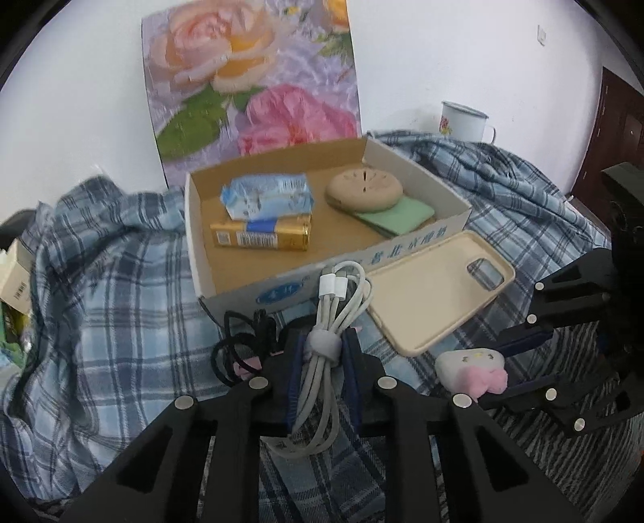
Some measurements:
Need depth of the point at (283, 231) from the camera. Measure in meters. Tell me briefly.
About 0.194 m from the camera.
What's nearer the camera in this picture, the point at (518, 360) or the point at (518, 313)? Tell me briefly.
Should be the point at (518, 360).
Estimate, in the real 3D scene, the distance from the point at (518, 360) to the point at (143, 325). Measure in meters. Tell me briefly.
Somewhere around 0.294 m.
